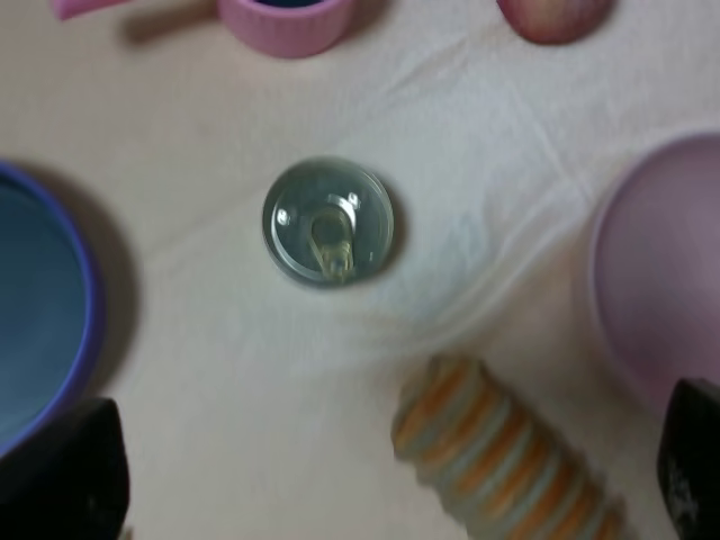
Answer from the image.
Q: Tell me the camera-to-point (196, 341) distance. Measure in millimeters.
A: 342 millimeters.
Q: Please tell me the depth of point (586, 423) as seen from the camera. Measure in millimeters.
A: 346 millimeters.
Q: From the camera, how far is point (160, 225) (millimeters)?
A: 353 millimeters.
